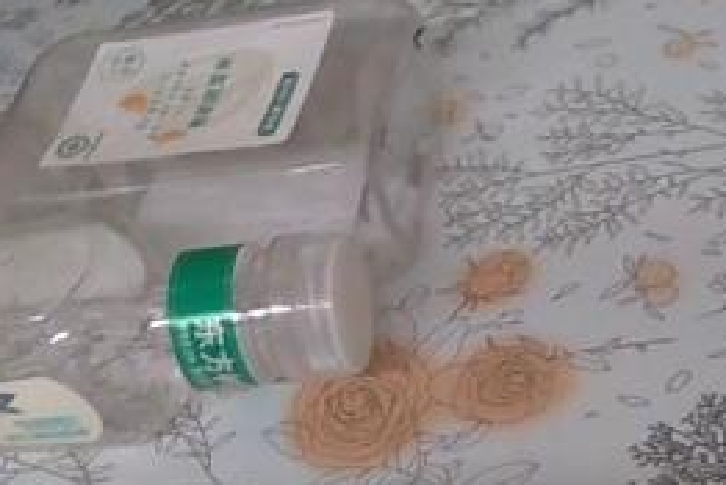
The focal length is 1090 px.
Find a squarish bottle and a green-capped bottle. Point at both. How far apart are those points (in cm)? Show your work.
Squarish bottle: pixel (184, 95), depth ≈ 33.7 cm
Green-capped bottle: pixel (87, 317), depth ≈ 28.8 cm
Difference across the image ≈ 7.6 cm
Depth difference = 33.7 - 28.8 = 4.9 cm
Straight-line distance = sqrt(difference across the image^2 + depth difference^2) = sqrt(7.6^2 + 4.9^2) = 9.0 cm
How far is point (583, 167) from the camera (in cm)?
33.3
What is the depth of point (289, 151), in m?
0.30
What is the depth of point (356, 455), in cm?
29.8
